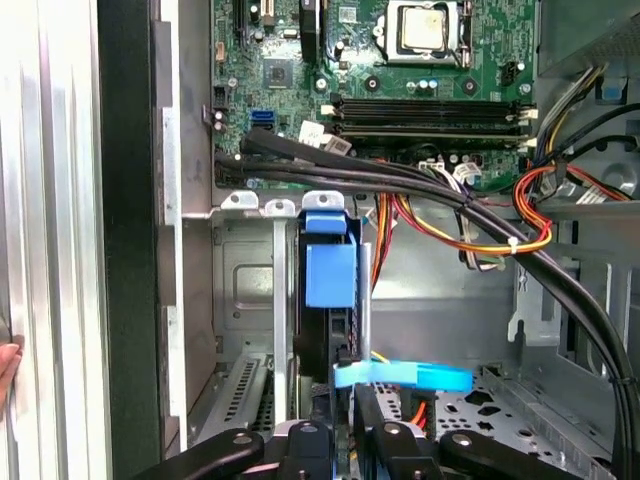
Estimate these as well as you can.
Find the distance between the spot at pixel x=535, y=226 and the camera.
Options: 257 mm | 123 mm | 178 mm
257 mm
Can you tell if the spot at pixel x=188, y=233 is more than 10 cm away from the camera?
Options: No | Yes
Yes
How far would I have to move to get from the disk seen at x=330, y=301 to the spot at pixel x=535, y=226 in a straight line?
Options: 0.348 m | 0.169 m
0.169 m
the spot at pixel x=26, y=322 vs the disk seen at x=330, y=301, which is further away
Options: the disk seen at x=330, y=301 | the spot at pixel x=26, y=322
the spot at pixel x=26, y=322
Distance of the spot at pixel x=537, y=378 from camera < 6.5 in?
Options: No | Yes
No
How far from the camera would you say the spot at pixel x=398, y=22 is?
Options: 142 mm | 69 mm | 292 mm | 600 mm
292 mm
